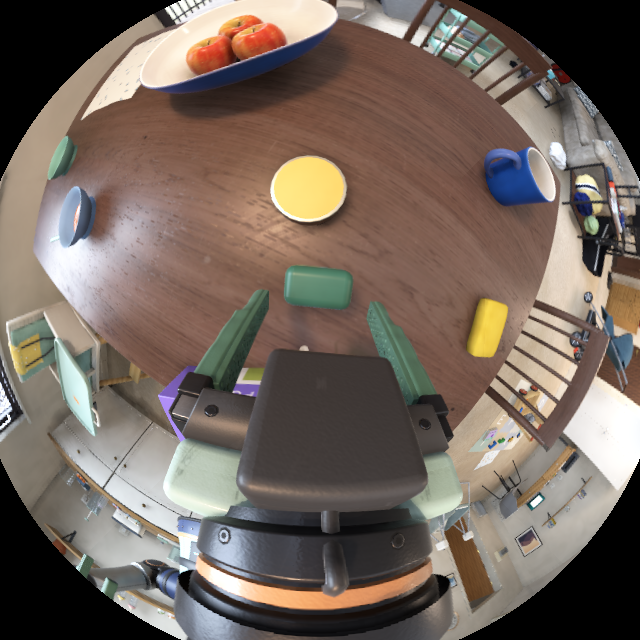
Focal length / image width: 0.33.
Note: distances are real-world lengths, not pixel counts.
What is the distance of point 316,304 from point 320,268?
0.102 ft

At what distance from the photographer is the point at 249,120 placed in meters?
0.180

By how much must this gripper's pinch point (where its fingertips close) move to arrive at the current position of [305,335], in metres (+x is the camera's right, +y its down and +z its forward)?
(-0.018, 0.032, 0.097)

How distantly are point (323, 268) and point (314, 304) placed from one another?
0.104 ft

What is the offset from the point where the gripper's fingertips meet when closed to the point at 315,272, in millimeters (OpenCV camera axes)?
(-3, -27, 3)

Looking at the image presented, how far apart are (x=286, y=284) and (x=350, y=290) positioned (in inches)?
2.17

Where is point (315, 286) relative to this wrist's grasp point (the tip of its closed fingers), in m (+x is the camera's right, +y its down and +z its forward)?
(-0.003, -0.015, 0.005)

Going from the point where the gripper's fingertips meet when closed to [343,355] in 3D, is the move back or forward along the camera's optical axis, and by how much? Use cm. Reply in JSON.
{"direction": "back", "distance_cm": 11.7}

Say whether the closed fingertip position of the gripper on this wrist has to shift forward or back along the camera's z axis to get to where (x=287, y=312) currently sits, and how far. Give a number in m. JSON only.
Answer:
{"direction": "forward", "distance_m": 0.088}

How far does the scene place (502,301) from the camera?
0.258m

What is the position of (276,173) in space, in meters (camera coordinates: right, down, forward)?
(-0.048, -0.161, 0.189)

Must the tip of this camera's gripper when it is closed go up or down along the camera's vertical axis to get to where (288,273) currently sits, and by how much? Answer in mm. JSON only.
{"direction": "up", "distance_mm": 27}

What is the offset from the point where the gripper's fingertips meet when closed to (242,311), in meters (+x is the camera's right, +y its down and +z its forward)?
(-0.048, 0.007, -0.042)

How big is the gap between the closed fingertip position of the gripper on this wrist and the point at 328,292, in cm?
1.5

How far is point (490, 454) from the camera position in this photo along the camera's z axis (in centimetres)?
155.9

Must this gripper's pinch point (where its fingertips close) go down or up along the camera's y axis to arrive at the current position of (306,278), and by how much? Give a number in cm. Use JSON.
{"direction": "up", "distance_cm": 2.2}

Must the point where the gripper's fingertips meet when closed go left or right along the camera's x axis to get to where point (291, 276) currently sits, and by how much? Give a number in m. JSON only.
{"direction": "left", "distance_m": 0.023}

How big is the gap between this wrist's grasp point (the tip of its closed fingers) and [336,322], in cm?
9.7

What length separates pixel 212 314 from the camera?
255mm

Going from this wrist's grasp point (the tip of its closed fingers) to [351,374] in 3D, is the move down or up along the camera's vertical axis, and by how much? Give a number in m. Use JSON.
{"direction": "down", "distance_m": 0.025}
